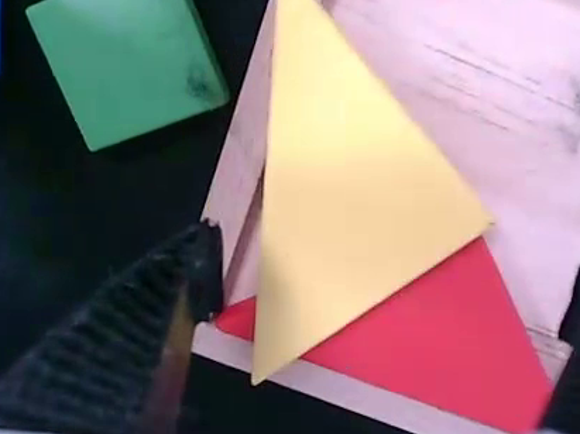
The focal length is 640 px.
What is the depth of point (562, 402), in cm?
8.4
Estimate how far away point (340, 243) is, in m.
0.148
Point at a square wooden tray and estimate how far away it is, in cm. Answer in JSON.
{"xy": [558, 54], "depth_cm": 13.6}
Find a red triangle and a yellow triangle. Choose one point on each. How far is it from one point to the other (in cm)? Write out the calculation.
Red triangle: pixel (445, 343), depth ≈ 15.4 cm
Yellow triangle: pixel (367, 207), depth ≈ 14.5 cm
Difference across the image ≈ 3.9 cm
Depth difference = 15.4 - 14.5 = 0.9 cm
Straight-line distance = √(difference across the image² + depth difference²) = √(3.9² + 0.9²) = 4.0 cm
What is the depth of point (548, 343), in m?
0.154
